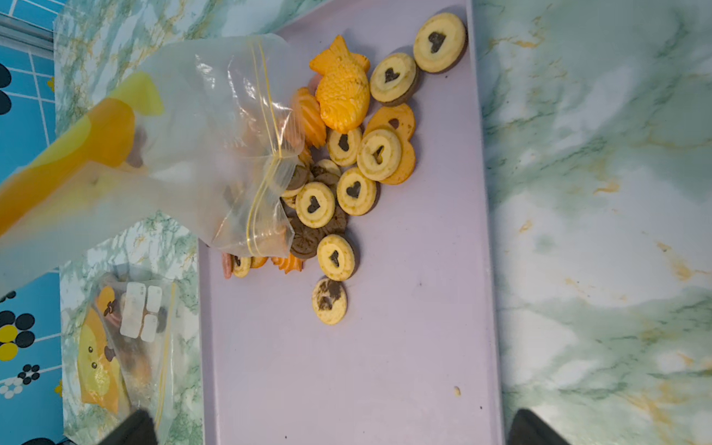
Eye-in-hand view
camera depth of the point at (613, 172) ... 18 cm
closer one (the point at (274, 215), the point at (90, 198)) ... The point at (90, 198)
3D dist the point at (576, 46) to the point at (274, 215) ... 19 cm
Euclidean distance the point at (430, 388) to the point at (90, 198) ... 20 cm
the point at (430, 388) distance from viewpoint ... 22 cm
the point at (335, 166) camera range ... 26 cm
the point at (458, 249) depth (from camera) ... 21 cm
